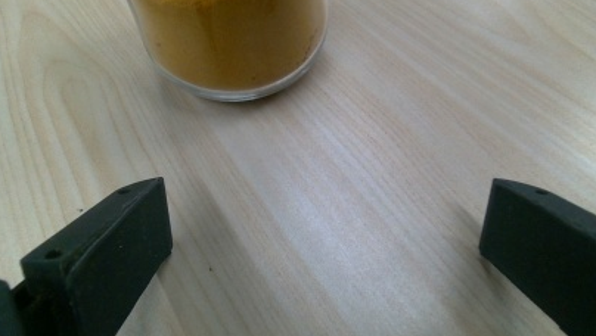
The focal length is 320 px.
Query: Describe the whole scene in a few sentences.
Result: A clear container holding something yellowish-orange stands on a light wood-grain surface, with its top cut off by the edge of the photo. Two dark gripper fingers reach in from the lower left and the right. The surface between them is empty apart from a few tiny dark specks.
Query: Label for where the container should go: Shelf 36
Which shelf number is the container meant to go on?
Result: Shelf 36
Query: Find the depth of point (261, 316).
Result: Roughly 11.3 cm.
Query: In this picture, how far from the camera is the orange jar at (227, 40)?
Result: I'd say 12.9 cm.
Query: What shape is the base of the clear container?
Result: The base of the container is round.
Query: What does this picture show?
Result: It shows a clear container with yellowish-orange contents on a pale wood-grain surface, seen between two dark gripper fingers.
